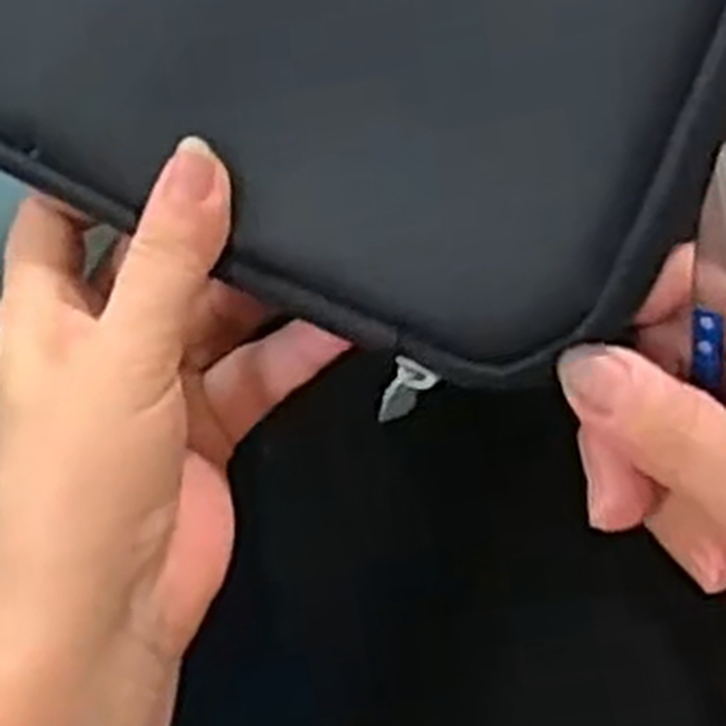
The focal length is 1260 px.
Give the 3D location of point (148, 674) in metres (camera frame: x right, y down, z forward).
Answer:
(-0.050, 0.072, 0.303)

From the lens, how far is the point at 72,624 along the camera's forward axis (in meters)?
0.288

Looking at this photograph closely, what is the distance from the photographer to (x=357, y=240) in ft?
1.032

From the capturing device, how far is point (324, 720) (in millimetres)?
515

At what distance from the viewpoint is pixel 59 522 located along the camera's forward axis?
28.9 centimetres

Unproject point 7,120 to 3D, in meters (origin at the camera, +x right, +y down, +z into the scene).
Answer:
(-0.095, -0.065, 0.326)

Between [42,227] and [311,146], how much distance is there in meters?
0.078

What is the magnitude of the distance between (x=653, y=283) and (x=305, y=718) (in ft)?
0.905

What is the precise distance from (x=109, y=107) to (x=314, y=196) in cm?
5.8

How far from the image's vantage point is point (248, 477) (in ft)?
1.717

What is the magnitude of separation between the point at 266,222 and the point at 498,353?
66mm

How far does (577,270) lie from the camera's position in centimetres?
30.5

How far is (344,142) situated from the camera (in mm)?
318

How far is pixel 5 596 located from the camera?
11.47 inches

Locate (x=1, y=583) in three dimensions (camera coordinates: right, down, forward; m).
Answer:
(-0.083, 0.050, 0.292)

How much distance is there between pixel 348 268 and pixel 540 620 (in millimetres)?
233

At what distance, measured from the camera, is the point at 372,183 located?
31.7 cm

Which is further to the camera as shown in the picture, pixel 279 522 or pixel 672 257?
pixel 279 522

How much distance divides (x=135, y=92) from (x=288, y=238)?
55 mm

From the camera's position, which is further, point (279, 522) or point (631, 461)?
point (279, 522)

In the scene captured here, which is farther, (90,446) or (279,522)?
(279,522)
